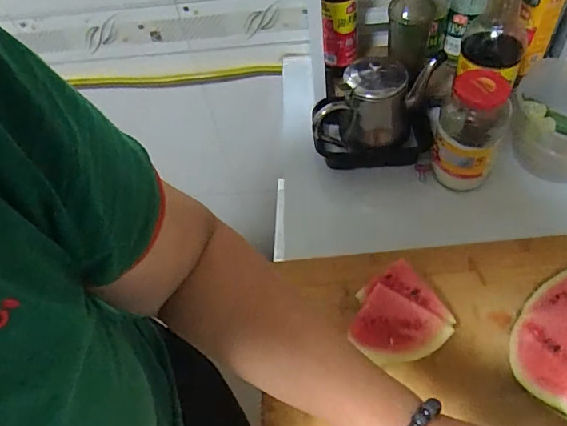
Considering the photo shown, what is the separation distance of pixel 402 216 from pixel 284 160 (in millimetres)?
315

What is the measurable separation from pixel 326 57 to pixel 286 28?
0.112m

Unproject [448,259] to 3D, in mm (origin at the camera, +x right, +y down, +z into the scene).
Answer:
(206, 57, 567)

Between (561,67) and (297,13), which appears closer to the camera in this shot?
(561,67)

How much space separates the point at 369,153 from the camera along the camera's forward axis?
25.53 inches

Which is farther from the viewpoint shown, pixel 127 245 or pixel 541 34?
pixel 541 34

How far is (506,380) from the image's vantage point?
49.0cm

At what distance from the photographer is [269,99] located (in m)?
0.948

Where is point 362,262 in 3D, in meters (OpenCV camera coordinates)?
(0.101, 0.061, 0.580)

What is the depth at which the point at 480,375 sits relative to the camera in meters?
0.502

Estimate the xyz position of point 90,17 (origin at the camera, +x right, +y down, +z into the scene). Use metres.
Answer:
(-0.345, -0.352, 0.800)

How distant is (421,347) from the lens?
49.0 cm

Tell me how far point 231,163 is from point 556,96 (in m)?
0.713

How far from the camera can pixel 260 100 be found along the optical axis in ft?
3.148

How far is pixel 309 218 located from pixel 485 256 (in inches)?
25.04

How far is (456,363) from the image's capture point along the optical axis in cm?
51.2

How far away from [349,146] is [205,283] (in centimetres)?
39.7

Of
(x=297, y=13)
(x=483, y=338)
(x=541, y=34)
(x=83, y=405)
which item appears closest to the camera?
(x=83, y=405)

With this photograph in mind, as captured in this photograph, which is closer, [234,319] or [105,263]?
[105,263]

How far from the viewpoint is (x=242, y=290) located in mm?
332

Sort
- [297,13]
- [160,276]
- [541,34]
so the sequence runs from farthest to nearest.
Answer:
1. [297,13]
2. [541,34]
3. [160,276]

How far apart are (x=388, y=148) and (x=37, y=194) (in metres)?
0.520

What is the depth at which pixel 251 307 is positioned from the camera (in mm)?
327
